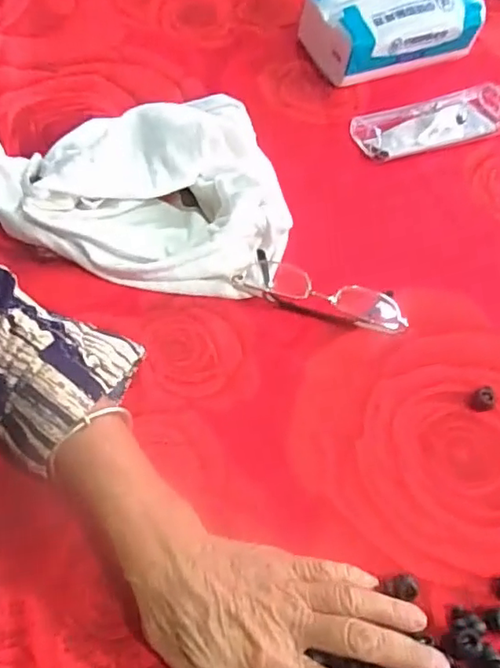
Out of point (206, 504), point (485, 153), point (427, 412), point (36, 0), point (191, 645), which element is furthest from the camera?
point (36, 0)

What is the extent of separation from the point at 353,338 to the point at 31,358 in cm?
23.3

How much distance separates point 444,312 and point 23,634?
0.36 metres

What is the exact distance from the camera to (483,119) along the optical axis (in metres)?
0.56

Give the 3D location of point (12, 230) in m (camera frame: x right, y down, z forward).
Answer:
(-0.176, -0.076, 0.425)

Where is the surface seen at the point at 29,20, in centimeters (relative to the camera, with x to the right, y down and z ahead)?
(-22.5, -31.9, 59.5)

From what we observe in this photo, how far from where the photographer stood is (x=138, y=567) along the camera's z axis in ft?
0.95

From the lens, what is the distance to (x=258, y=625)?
0.29 m

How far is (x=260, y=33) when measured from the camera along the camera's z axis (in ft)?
2.00

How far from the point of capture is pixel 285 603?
304 millimetres

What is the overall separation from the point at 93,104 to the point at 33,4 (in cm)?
16.3

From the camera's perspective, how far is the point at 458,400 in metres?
0.42

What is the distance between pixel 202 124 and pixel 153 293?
134 mm

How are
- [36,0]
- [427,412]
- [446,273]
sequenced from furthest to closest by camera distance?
[36,0]
[446,273]
[427,412]

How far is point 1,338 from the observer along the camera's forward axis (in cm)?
30.8

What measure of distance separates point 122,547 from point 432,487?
0.682ft

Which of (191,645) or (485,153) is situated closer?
(191,645)

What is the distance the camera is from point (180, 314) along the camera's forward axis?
0.43 metres

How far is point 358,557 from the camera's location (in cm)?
35.4

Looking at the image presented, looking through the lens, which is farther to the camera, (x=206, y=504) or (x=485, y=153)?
(x=485, y=153)

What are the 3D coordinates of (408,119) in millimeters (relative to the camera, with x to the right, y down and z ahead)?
(145, -196, 546)

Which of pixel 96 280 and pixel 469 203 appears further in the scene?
pixel 469 203

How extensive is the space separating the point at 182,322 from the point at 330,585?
0.21 meters
